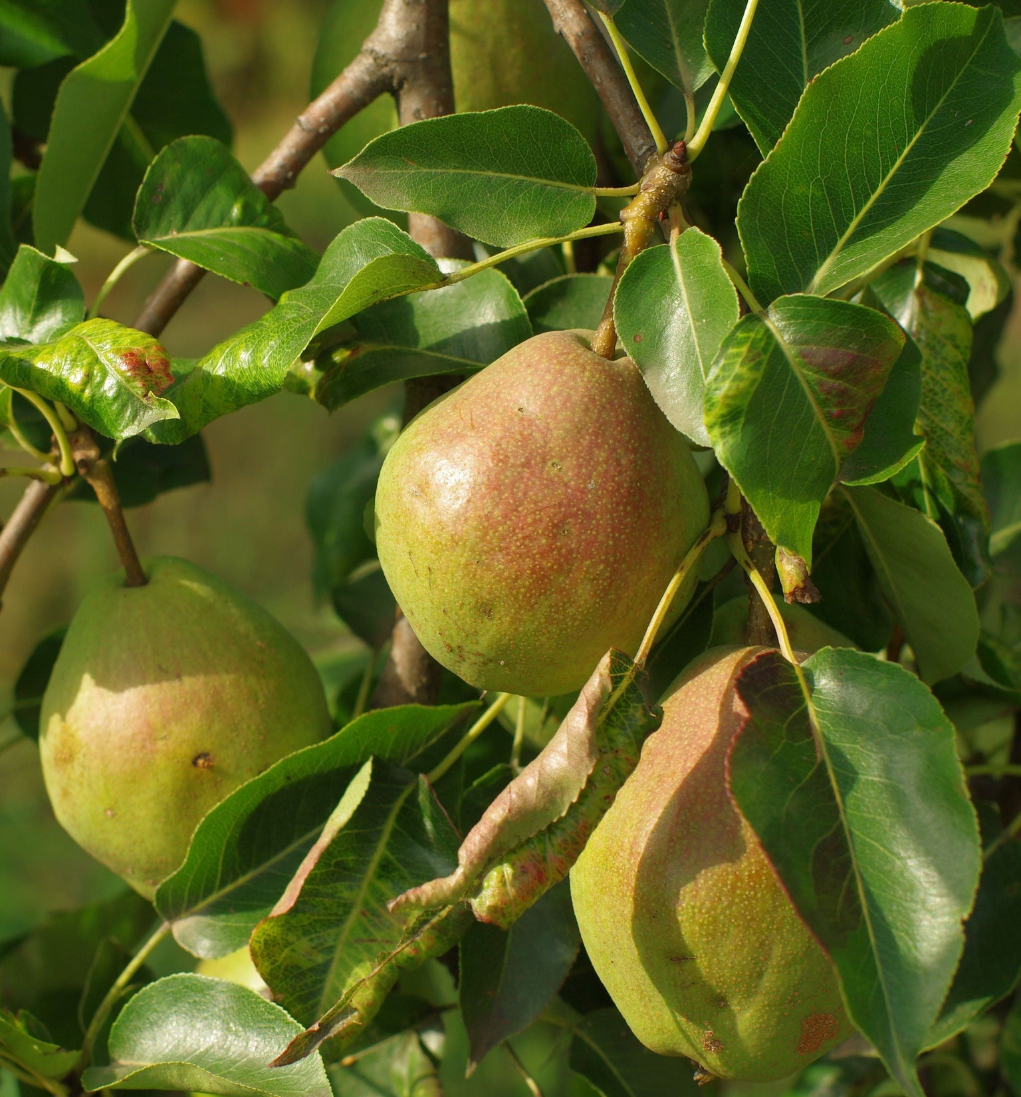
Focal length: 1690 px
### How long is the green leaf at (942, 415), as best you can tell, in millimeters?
73 millimeters

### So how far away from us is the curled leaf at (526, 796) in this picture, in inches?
12.5 inches

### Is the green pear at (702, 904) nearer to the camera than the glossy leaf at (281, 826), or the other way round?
the green pear

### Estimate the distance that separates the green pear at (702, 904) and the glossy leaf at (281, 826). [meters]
0.107 meters

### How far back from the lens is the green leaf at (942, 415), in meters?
0.377 meters

